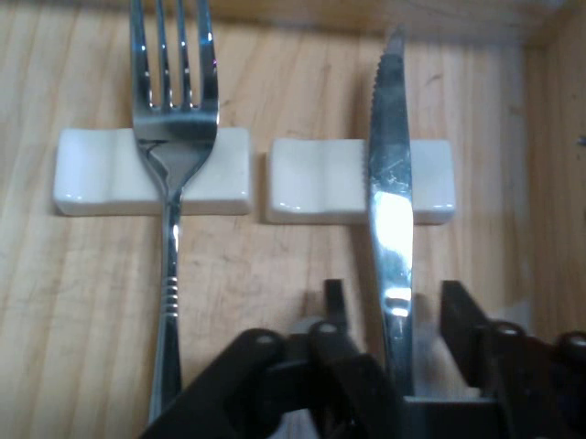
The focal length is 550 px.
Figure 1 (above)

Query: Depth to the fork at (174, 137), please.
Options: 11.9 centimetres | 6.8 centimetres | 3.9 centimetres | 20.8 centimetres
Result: 20.8 centimetres
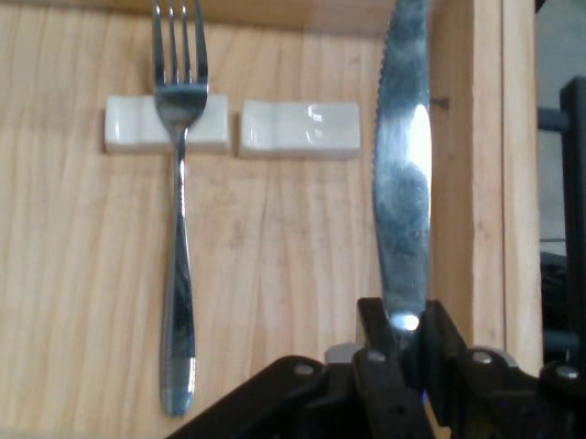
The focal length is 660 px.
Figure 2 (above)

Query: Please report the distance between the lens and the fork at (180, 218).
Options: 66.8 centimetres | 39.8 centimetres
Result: 39.8 centimetres
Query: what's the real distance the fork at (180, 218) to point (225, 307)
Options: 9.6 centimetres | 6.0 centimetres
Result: 6.0 centimetres
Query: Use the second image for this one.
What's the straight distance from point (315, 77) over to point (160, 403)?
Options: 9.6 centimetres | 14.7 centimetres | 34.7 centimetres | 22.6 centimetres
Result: 22.6 centimetres
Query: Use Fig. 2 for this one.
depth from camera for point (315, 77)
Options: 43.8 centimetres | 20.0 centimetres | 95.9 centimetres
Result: 43.8 centimetres
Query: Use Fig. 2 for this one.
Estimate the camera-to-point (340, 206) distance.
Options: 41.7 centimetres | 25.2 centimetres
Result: 41.7 centimetres
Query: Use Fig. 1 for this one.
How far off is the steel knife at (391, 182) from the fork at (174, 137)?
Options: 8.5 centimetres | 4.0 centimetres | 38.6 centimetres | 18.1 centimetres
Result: 8.5 centimetres
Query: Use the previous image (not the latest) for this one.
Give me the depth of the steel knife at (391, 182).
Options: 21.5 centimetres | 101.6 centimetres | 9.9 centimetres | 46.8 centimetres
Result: 21.5 centimetres
